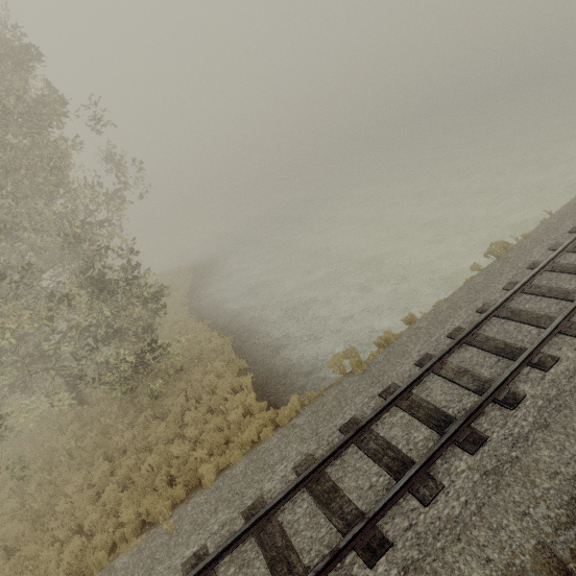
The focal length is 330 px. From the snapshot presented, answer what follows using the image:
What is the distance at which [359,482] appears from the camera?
7.04 meters

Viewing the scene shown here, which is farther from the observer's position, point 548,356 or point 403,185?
point 403,185

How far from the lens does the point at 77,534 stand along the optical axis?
9.23 metres

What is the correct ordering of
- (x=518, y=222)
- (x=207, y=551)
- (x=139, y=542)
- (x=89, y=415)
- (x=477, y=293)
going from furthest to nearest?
(x=518, y=222), (x=89, y=415), (x=477, y=293), (x=139, y=542), (x=207, y=551)

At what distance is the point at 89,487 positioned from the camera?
10.4 metres

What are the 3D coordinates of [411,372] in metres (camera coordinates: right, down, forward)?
(3.31, 2.24, 9.15)

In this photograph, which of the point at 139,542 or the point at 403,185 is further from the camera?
the point at 403,185

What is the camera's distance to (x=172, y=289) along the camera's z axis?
82.8ft

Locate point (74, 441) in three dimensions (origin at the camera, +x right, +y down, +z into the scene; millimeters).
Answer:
(-7722, 5541, 12132)

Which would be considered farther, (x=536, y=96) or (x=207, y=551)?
(x=536, y=96)

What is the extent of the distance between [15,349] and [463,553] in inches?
501

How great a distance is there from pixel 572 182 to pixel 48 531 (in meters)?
28.0

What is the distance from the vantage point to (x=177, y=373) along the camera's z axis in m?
13.2

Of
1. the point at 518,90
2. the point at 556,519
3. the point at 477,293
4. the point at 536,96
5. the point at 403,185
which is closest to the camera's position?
the point at 556,519

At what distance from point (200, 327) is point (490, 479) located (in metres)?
14.2

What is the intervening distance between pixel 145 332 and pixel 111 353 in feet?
4.85

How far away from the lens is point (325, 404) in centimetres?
945

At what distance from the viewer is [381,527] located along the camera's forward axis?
244 inches

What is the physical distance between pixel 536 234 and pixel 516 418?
9.43 m

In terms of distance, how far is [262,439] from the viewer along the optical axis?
30.8ft

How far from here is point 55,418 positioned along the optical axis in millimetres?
14336
